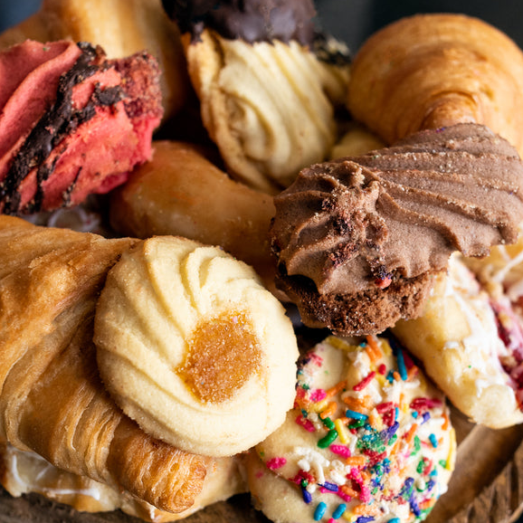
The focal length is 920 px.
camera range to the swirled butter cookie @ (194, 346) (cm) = 24
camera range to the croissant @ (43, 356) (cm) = 24
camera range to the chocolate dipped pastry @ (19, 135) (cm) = 27
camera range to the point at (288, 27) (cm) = 30
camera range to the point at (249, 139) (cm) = 30
